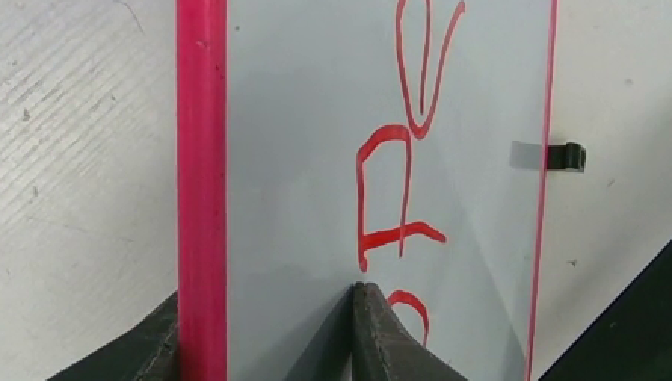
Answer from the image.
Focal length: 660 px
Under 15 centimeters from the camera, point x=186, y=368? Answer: Yep
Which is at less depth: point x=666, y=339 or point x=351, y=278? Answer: Point x=351, y=278
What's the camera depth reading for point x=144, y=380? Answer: ~8.7 centimeters
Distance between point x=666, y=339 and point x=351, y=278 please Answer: ~33.0 centimeters
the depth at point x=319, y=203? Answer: ~13.2 centimeters
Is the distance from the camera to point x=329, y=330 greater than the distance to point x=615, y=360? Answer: Nope
